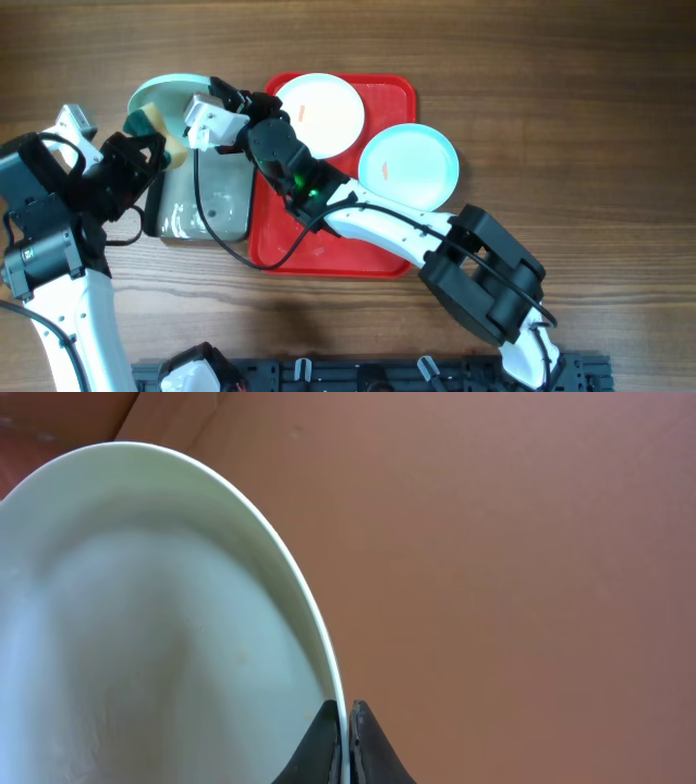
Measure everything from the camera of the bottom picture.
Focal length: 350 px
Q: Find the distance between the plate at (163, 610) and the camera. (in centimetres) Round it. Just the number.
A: 13
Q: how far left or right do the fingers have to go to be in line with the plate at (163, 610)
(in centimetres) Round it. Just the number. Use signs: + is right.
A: -7
